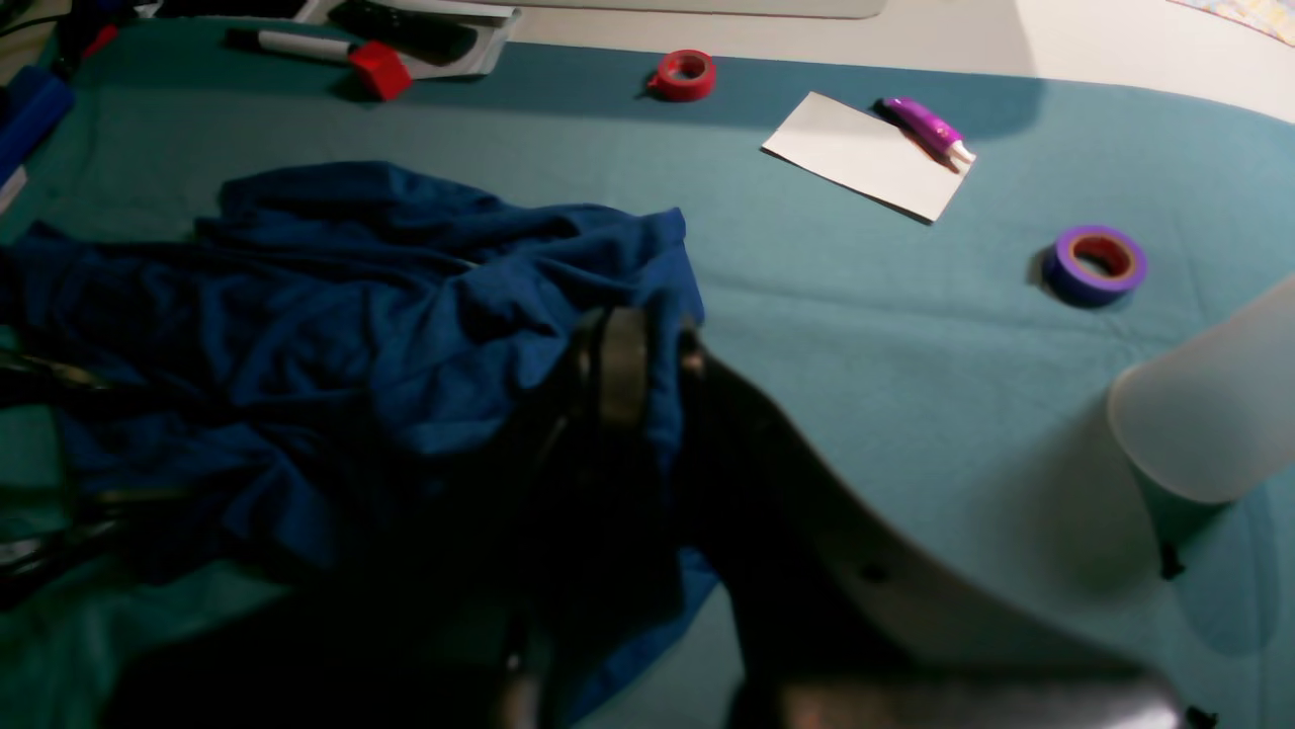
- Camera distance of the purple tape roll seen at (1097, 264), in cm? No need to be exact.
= 34
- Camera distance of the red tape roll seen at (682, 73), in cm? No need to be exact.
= 46
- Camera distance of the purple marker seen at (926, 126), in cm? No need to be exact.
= 40
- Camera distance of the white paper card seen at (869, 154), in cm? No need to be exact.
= 40
